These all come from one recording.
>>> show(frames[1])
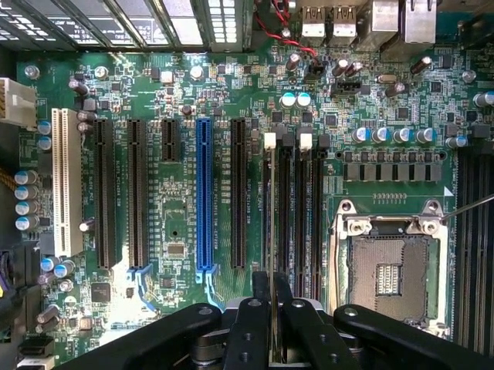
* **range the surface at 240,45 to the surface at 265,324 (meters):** 0.15
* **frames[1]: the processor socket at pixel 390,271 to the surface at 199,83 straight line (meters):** 0.17
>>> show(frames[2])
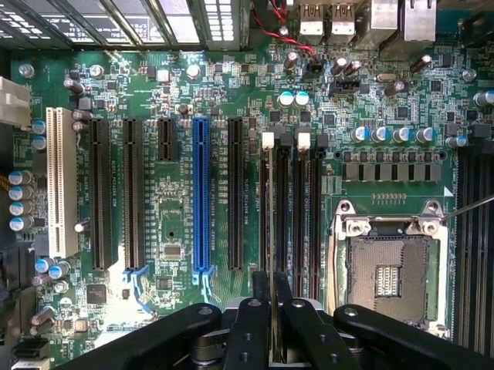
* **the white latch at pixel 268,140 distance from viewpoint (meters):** 0.17
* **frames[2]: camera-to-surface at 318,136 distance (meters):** 0.17
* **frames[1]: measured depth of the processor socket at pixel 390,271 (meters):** 0.19
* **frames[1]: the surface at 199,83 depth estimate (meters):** 0.19
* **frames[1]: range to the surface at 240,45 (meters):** 0.18
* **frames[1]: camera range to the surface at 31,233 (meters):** 0.19
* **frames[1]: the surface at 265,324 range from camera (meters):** 0.09
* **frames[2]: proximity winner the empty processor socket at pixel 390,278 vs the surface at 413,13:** surface at 413,13
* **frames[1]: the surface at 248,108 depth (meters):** 0.19
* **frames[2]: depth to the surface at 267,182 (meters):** 0.19
